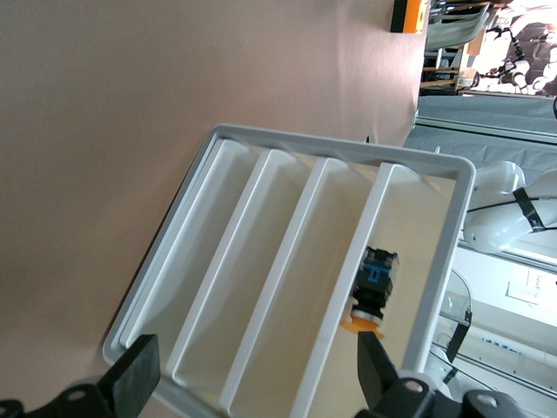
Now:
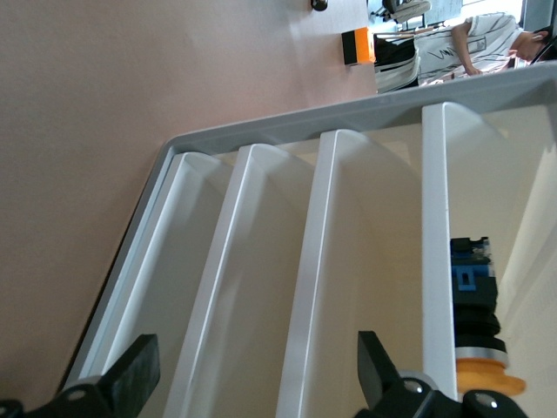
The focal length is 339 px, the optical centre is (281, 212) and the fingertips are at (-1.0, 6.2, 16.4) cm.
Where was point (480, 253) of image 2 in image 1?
[389, 262]
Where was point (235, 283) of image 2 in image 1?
[244, 237]
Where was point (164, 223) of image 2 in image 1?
[204, 188]
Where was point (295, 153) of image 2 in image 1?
[301, 159]
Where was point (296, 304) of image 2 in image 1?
[274, 263]
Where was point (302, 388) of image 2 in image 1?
[266, 311]
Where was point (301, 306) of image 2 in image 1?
[277, 265]
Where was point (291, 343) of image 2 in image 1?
[266, 285]
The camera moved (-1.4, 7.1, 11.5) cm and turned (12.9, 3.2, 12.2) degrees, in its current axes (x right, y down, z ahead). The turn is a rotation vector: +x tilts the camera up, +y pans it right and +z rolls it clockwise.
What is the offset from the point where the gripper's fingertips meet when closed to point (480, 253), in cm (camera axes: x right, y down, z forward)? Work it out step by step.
In image 1: (389, 262)
Lens distortion: small
Corrected for the turn = (389, 262) rotated by (-12.9, -3.2, -12.2) degrees = (390, 318)
Parallax in x = 390 − 480 = -90 px
Pixels from centre = 390 − 281 = 109 px
Depth = (focal length × move right − pixels from centre × move ahead) / parallax = (339 × (-1.4) − 109 × 11.5) / (-90) = (-474.6 − 1253.5) / (-90) = -1728.1 / (-90) = 19.2 cm
Right of the camera ≈ 11.5 cm
Down from the camera ≈ 2.3 cm
Offset = (right, down, depth) − fingertips = (11.5, 2.3, 19.2) − (-1.0, 6.2, 16.4) = (12.5, -3.9, 2.8) cm
Is that point where the fingertips would close? no
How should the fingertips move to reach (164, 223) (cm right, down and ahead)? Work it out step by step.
In image 1: (204, 188)
Lens distortion: small
Corrected for the turn = (204, 188) rotated by (-12.9, -3.2, -12.2) degrees = (187, 284)
Parallax in y = 284 − 223 = 61 px
Pixels from centre = 284 − 212 = 72 px
Depth = (focal length × move down − pixels from centre × move ahead) / parallax = (339 × 7.1 − 72 × 11.5) / 61 = (2406.9 − 828) / 61 = 1578.9 / 61 = 25.9 cm
Right of the camera = (x − centre x) × depth / focal length = (164 − 281) × 25.9 / 339 = -8.9 cm
Down from the camera = (y − centre y) × depth / focal length = (223 − 212) × 25.9 / 339 = 0.8 cm
Offset = (right, down, depth) − fingertips = (-8.9, 0.8, 25.9) − (-1.0, 6.2, 16.4) = (-7.9, -5.4, 9.5) cm
Is that point where the fingertips would close? no
